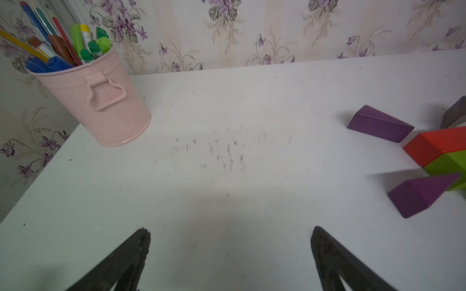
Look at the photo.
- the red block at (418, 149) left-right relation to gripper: Right.
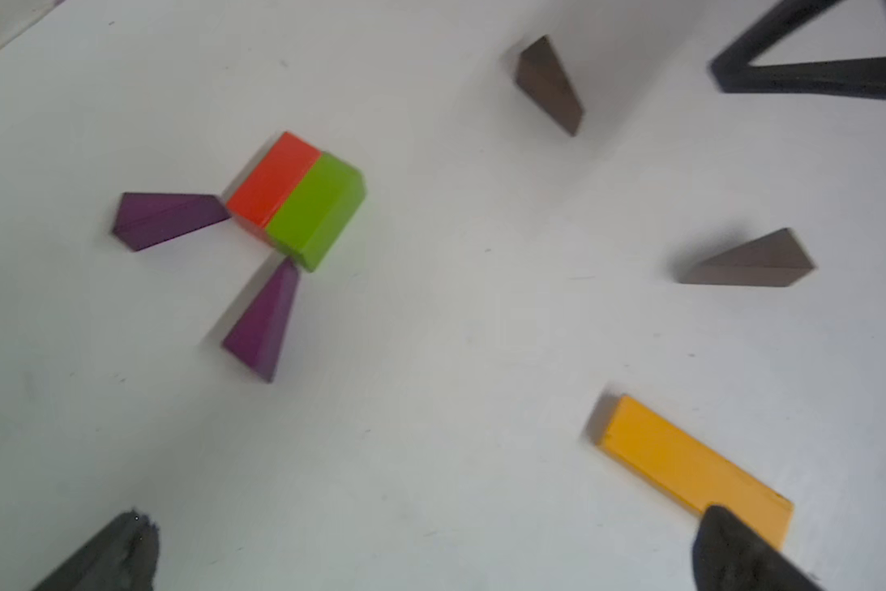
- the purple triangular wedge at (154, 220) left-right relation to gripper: Left.
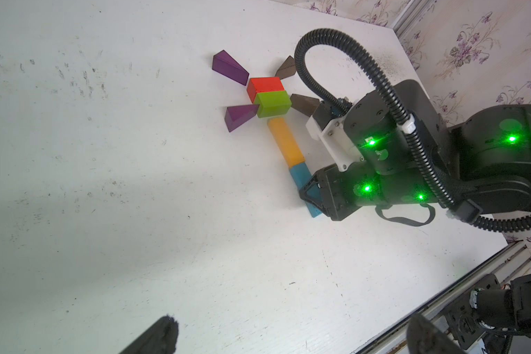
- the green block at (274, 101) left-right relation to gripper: Left.
